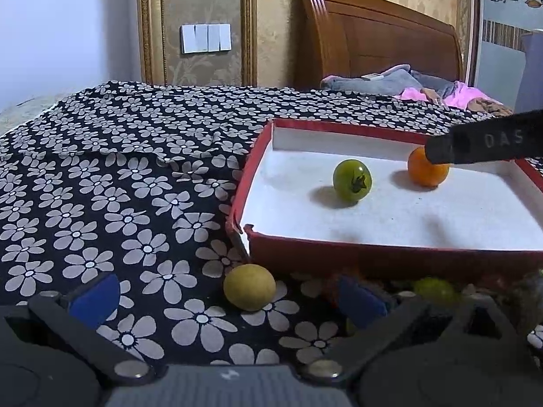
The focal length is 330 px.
[request] Planning a pinch grasp on the yellow fruit at pixel [250, 286]: how wide is it?
[reply] 26 mm
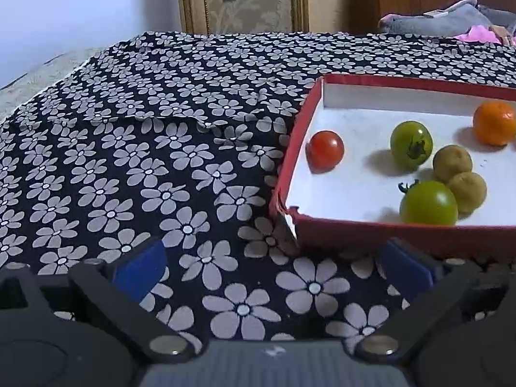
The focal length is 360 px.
[request] Planning a pinch grasp on the green tomato at pixel [411, 139]: how wide is it?
[reply] 33 mm
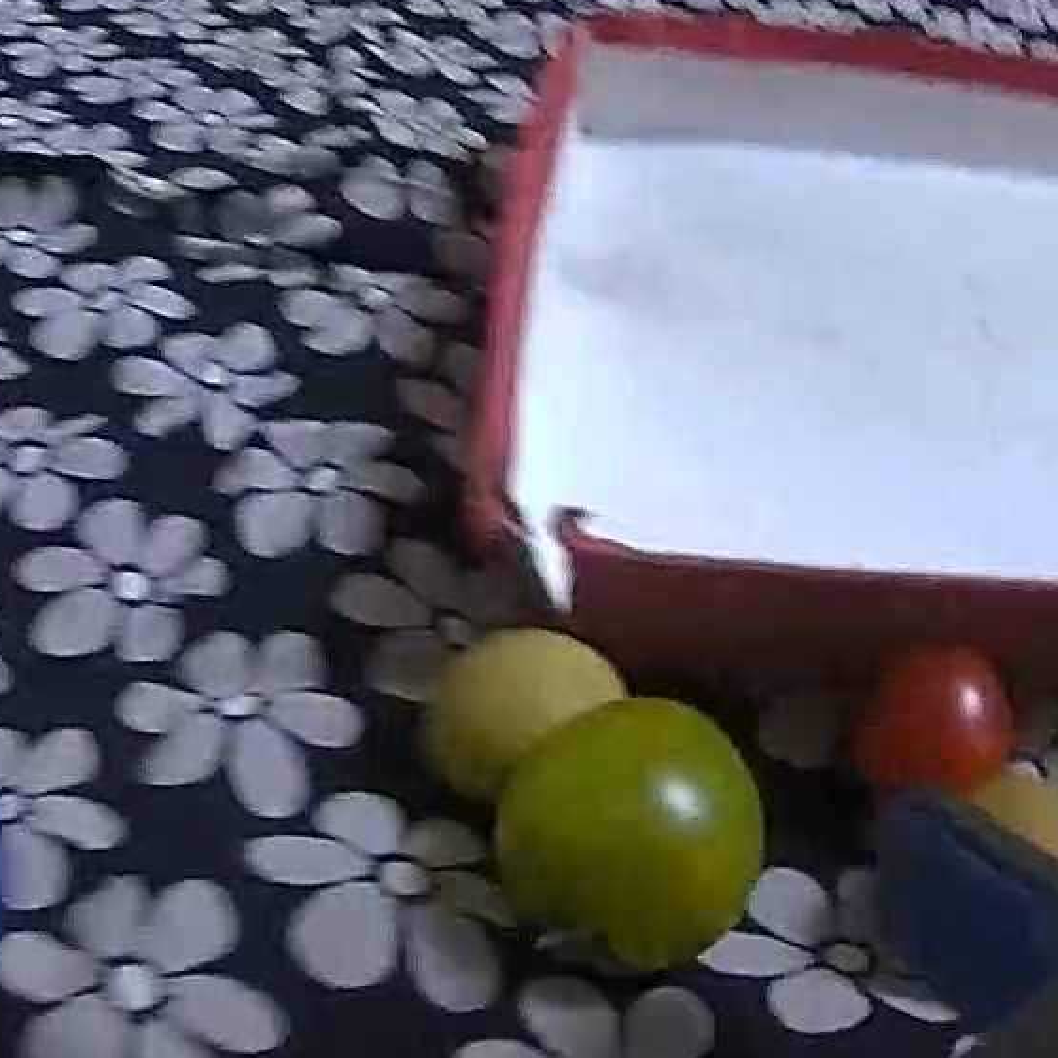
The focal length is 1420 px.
[request] Planning a pinch grasp on the green fruit at pixel [629, 829]: how wide is it?
[reply] 32 mm
